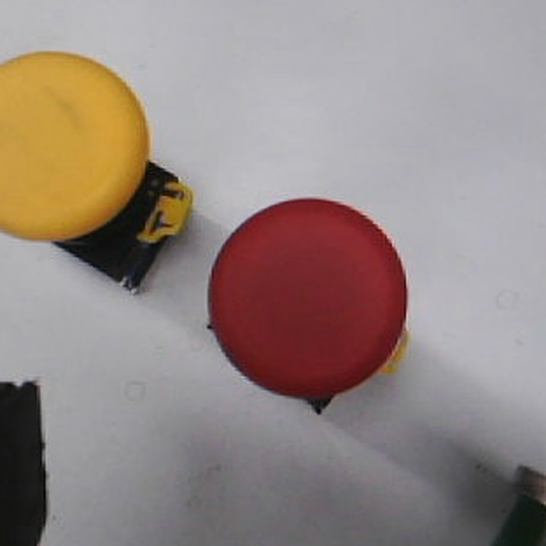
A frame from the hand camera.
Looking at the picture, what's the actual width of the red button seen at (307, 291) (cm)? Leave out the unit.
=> 3.8
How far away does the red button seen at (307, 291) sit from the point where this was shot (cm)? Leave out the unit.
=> 16.2
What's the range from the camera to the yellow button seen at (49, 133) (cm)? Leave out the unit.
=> 16.7
